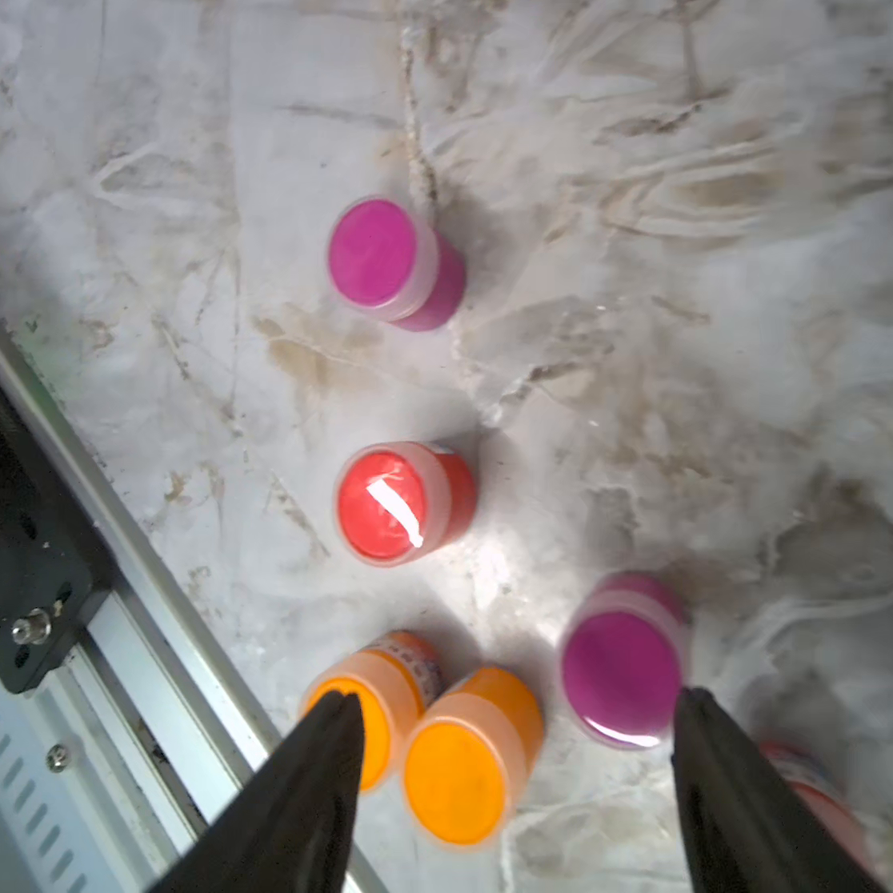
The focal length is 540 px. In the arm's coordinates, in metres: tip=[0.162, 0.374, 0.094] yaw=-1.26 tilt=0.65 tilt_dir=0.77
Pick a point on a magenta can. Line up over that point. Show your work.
Magenta can: pixel (622, 682)
Spot straight below the gripper: (573, 646)
Gap right in the picture ≈ 0.011 m
Gap up in the picture ≈ -0.007 m
Picture right, in the arm's axes = (cos(yaw), sin(yaw)) = (cos(-1.26), sin(-1.26)) = (0.306, -0.952)
Picture up, in the arm's axes = (-sin(yaw), cos(yaw)) = (0.952, 0.306)
Move = gap right × picture right + gap up × picture up = 0.011 × (0.306, -0.952) + (-0.007) × (0.952, 0.306) = (-0.003, -0.013) m
Target = tip + move = (0.162, 0.374) + (-0.003, -0.013) = (0.159, 0.361) m
Distance to move = √((-0.003)² + (-0.013)²) = 0.013 m
Lined up before the move (within 0.02 m)? 0.013 < 0.02, so yes
